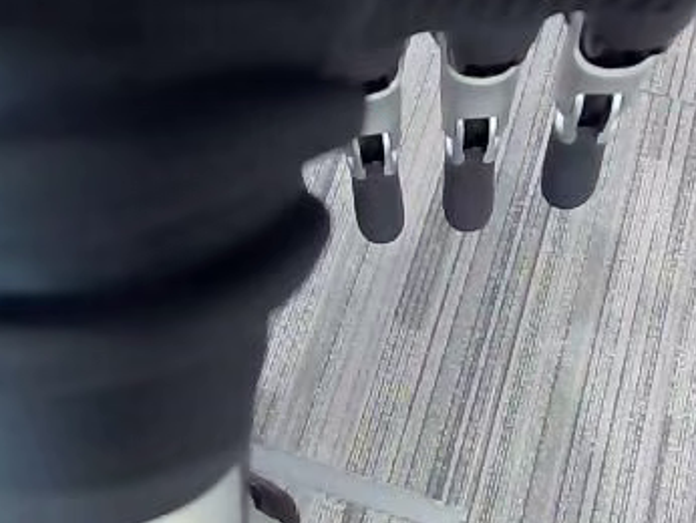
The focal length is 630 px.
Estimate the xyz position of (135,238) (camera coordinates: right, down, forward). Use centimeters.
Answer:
(-2.2, -0.2, 6.8)

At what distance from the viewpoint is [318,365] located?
0.556 meters

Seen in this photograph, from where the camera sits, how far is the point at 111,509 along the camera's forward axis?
85 millimetres

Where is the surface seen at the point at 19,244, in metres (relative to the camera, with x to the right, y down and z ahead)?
(-0.033, -0.002, 0.065)

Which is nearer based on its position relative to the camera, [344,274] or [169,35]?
[169,35]

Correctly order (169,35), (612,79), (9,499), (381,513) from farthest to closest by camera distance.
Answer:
1. (381,513)
2. (612,79)
3. (9,499)
4. (169,35)

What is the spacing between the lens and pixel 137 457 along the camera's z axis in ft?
0.268

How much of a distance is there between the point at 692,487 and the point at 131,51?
623 mm

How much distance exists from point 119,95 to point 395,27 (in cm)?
3.6

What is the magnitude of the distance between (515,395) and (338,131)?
52.2 centimetres

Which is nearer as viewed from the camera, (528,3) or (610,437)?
(528,3)

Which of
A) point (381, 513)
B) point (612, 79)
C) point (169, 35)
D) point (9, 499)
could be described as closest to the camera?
point (169, 35)

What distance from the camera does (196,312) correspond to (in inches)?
2.92

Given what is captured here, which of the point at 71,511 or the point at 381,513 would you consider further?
the point at 381,513

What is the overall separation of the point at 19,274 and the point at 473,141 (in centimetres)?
14.0

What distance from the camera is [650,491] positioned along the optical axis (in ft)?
1.779

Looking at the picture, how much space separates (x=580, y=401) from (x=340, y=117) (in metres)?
0.546

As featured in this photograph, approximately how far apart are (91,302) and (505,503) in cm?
52.9

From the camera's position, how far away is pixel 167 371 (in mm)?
76

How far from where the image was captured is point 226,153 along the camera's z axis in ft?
0.222

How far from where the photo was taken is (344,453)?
53.4cm

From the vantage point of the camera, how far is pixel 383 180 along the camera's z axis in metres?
0.188

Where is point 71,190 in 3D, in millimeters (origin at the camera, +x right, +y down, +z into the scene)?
(-27, -7, 63)
